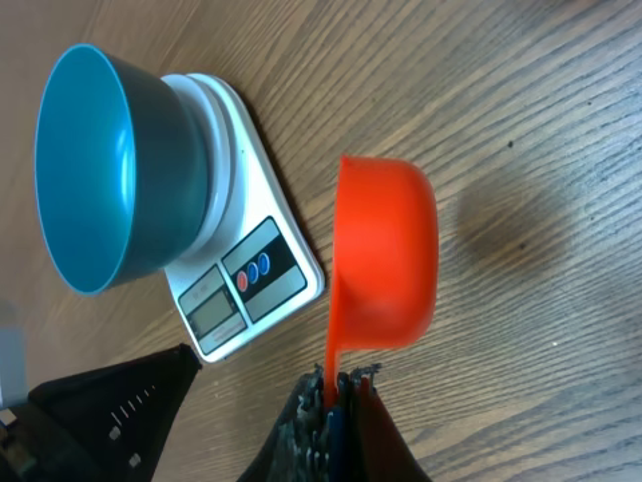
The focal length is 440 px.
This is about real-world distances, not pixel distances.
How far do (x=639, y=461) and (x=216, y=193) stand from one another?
0.913ft

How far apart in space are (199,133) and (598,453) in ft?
0.96

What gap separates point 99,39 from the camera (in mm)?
511

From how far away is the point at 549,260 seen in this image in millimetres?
202

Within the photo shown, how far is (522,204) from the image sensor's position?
0.21 metres

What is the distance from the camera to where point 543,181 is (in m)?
0.20

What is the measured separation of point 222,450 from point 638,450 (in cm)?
31.7

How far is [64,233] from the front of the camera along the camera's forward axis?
0.36 m

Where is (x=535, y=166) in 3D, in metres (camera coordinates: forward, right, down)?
(0.204, 0.104, -0.036)

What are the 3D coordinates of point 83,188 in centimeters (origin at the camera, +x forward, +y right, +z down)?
(37.1, -19.7, -4.4)

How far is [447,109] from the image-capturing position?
0.763 feet

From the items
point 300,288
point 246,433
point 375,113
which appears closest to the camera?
point 375,113

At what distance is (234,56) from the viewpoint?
350 mm

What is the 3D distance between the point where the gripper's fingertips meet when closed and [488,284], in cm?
15.2

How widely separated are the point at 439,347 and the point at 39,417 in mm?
201

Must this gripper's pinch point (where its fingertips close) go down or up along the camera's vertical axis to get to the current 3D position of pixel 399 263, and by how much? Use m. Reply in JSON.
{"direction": "up", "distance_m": 0.029}

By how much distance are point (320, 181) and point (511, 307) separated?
14.6 cm

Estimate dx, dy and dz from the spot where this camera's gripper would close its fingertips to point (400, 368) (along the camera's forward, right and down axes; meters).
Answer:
(0.165, 0.043, 0.043)

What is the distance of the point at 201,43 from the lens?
0.38m

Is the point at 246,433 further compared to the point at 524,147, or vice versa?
the point at 246,433

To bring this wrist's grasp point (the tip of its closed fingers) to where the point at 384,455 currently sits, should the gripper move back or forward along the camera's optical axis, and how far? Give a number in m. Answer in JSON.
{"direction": "back", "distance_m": 0.035}

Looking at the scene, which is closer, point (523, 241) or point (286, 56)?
point (523, 241)

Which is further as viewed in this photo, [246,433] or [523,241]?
[246,433]

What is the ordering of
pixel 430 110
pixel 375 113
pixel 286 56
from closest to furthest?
pixel 430 110, pixel 375 113, pixel 286 56

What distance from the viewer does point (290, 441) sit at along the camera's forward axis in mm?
65

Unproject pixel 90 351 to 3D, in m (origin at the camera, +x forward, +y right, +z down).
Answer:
(0.565, -0.290, 0.139)

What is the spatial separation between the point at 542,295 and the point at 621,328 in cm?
3.5
